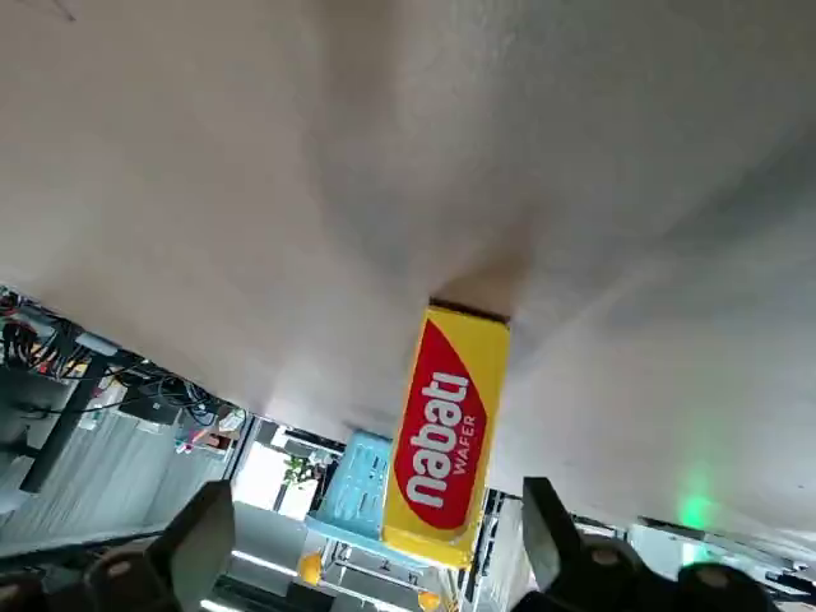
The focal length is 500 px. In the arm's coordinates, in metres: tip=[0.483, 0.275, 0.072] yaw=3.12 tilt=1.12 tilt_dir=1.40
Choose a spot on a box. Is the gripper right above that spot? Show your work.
Box: pixel (446, 434)
Going straight down, the gripper lands at: (447, 278)
Error right in the image: about 0.015 m
Error up in the image: about -0.022 m
Image right, in the arm's axes = (cos(yaw), sin(yaw)) = (cos(3.12), sin(3.12)) = (-1.000, 0.022)
Image up, in the arm's axes = (-sin(yaw), cos(yaw)) = (-0.022, -1.000)
Move = error right * image right + error up * image up = 0.015 * (-1.000, 0.022) + (-0.022) * (-0.022, -1.000) = (-0.015, 0.022) m
Target = tip + move = (0.483, 0.275) + (-0.015, 0.022) = (0.468, 0.297) m
Length of the move = sqrt((-0.015)^2 + 0.022^2) = 0.027 m
Lined up (within 0.02 m)? 0.027 >= 0.02, so no
